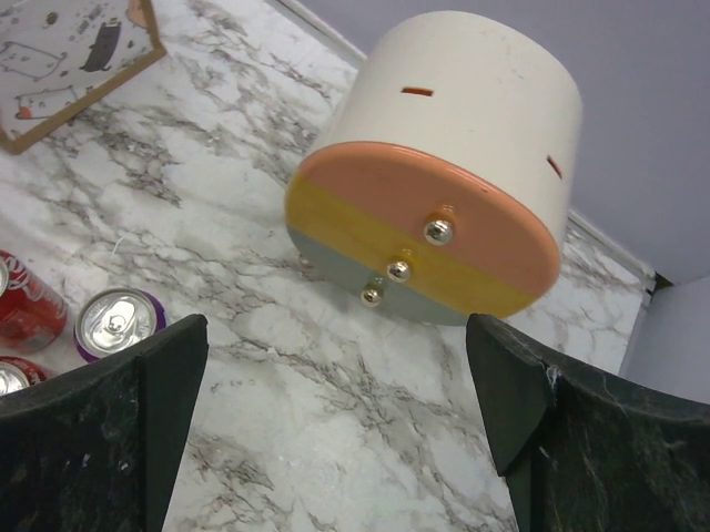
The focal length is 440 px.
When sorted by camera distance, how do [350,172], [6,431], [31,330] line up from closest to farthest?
[6,431] → [350,172] → [31,330]

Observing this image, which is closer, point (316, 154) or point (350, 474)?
point (316, 154)

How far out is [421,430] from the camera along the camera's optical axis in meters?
0.466

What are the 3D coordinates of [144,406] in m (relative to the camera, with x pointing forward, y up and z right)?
(0.103, -0.033, -0.050)

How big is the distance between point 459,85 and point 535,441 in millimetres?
273

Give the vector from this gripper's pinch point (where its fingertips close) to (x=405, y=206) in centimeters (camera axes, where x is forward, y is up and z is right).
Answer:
(16.5, 6.2, 4.1)

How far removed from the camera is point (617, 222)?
63.3 centimetres

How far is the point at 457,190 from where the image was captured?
0.282m

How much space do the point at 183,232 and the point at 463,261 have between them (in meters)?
0.303

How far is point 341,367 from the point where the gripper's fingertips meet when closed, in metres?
0.330

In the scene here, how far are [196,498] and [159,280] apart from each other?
8.31 inches

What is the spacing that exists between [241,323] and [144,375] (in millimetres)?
361

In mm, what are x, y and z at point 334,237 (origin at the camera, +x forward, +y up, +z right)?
(390, 27, -20)

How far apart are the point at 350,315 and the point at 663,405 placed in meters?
0.425

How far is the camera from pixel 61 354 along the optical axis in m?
0.400

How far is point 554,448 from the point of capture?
86 mm

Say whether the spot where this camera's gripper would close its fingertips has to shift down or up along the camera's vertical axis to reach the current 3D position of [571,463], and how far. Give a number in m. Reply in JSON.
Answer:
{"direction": "down", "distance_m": 0.018}

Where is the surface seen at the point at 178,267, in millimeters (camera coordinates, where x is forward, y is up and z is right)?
(458, 0, -188)

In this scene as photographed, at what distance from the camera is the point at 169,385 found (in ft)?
0.382

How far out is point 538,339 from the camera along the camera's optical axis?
1.791 feet

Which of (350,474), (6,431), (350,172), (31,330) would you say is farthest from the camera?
(350,474)

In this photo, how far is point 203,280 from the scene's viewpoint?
1.510 feet

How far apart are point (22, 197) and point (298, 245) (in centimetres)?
28.8

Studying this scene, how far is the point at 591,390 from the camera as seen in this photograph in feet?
0.262

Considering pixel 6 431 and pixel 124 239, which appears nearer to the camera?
pixel 6 431

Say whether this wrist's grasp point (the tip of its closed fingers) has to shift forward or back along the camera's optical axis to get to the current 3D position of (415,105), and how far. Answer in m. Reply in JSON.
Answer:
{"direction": "forward", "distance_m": 0.149}

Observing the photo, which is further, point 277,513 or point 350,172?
point 277,513
